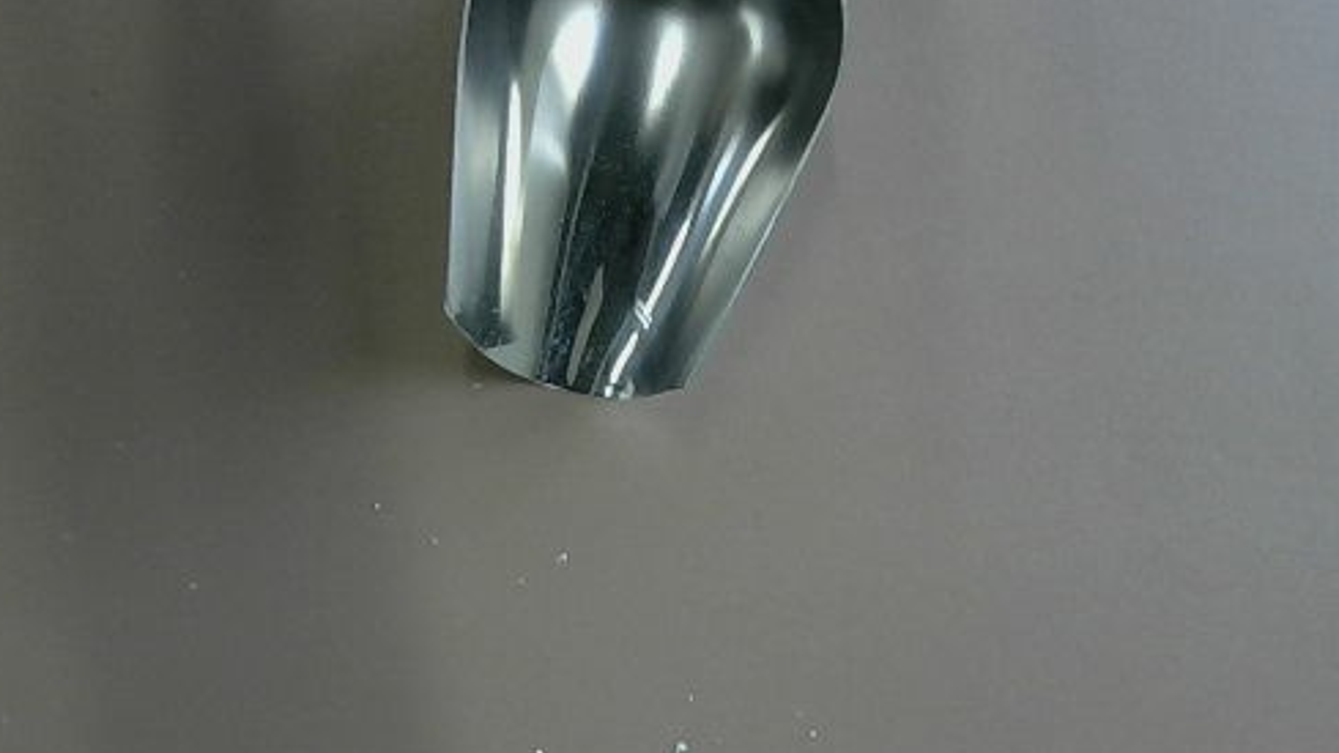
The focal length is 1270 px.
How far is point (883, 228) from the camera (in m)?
0.363
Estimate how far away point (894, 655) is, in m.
0.362
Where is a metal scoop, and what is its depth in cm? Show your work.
Position in the image: (644, 124)
Edges: (465, 20), (842, 45)
Size in pixels = √((842 - 465)² + (45 - 20)²) = 378 px
Physical size ≈ 9.6 cm
Depth = focal length × physical size / size in pixels = 1270 × 9.6 / 378 = 32.3 cm
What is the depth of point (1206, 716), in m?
0.368
